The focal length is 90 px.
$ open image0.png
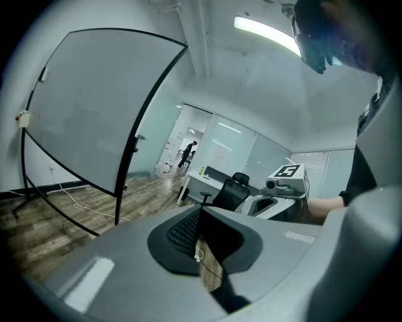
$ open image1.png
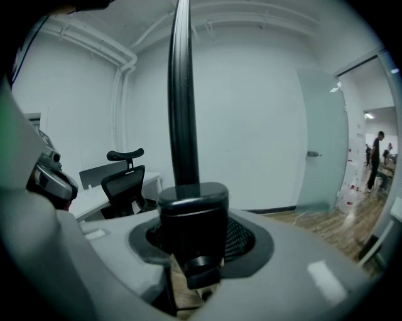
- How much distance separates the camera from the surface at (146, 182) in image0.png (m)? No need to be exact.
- 2.1 metres or so.
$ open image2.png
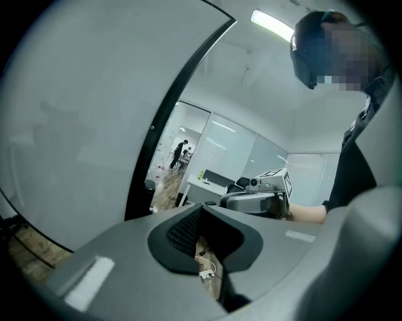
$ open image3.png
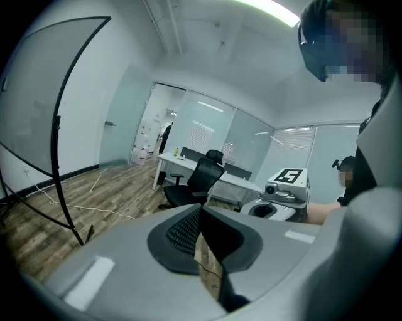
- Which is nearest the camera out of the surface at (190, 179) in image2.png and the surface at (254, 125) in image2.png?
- The surface at (190, 179) in image2.png is nearer.
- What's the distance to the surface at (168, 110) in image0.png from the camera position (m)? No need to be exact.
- 2.3 metres, roughly.
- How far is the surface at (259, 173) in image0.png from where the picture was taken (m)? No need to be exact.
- It's roughly 2.3 metres from the lens.
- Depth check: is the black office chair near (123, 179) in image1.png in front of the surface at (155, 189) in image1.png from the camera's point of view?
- Yes.
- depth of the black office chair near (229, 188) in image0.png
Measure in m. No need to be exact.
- About 1.7 metres from the camera.
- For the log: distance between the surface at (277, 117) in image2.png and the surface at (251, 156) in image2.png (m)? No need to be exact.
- My estimate is 1.5 metres.
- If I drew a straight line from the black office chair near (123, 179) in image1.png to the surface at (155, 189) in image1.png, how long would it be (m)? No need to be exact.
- About 0.9 metres apart.
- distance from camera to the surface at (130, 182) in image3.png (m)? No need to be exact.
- Estimated at 1.7 metres.
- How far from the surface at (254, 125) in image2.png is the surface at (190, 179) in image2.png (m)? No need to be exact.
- Approximately 2.2 metres.
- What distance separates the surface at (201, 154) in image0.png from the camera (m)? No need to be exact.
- Roughly 2.5 metres.
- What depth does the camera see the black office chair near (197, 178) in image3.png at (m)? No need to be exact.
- 1.6 metres.
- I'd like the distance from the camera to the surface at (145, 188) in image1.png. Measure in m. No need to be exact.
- Around 1.6 metres.
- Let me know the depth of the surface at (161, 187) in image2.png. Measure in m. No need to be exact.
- Depth: 2.5 metres.
